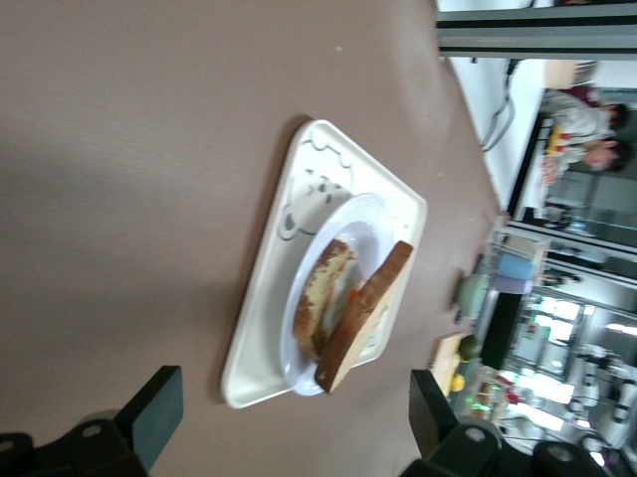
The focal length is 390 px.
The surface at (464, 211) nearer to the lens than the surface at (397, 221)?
no

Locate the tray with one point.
(262, 328)

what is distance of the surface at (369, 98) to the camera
The surface at (369, 98) has a depth from the camera of 0.414 m.

